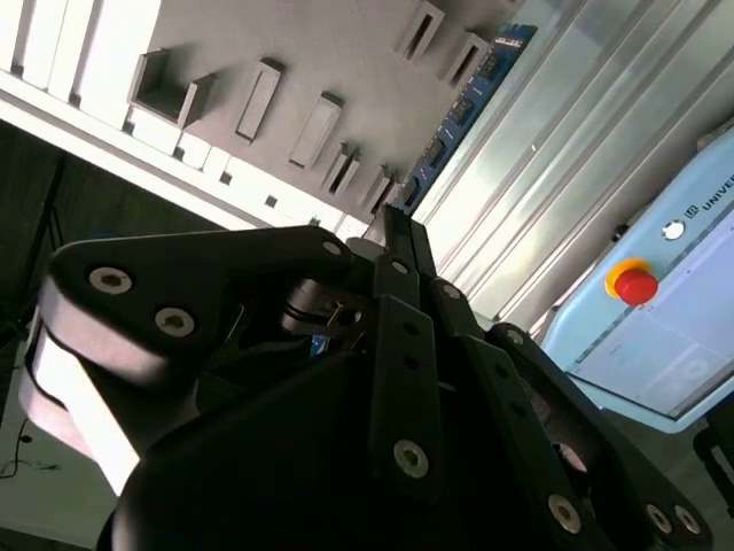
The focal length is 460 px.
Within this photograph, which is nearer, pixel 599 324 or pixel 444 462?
pixel 444 462

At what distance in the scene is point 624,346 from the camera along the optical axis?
411mm

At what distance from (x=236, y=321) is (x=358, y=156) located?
0.873 feet

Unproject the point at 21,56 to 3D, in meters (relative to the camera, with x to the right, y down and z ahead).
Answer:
(-0.244, -0.152, 0.318)

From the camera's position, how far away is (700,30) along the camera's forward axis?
31.6 centimetres

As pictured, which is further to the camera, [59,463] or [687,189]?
[59,463]

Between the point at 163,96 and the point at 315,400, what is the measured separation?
30.8 centimetres

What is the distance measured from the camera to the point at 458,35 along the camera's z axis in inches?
12.15

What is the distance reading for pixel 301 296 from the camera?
0.11 metres

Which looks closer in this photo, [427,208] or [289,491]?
[289,491]

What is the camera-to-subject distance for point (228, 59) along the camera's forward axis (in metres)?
0.31

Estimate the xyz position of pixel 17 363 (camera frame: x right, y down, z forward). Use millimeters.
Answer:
(-1058, 278, 1366)

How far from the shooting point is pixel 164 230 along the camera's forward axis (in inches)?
50.33

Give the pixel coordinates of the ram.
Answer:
(465, 103)

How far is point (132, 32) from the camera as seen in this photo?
1.020 feet

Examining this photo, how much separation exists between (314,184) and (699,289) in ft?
1.11

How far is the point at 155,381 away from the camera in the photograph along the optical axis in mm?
71

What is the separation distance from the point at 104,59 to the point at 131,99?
0.198ft
